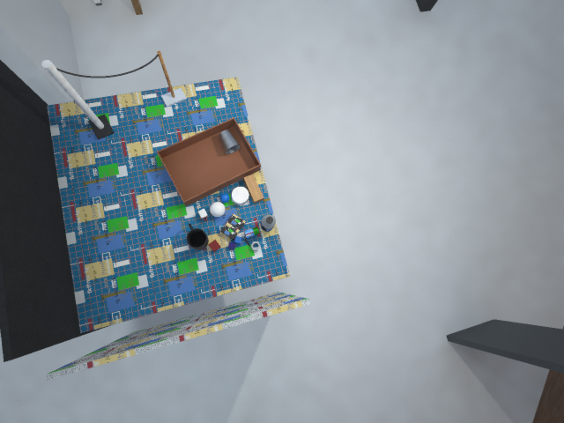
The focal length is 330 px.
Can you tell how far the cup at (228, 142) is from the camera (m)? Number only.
1.49
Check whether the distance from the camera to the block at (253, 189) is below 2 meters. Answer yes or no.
yes
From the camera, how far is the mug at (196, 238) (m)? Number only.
1.45
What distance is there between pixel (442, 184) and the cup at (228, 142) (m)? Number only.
1.74
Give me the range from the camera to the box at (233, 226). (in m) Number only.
1.46
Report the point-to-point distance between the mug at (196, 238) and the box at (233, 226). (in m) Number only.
0.17
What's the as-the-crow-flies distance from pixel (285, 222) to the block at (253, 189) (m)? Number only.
0.77
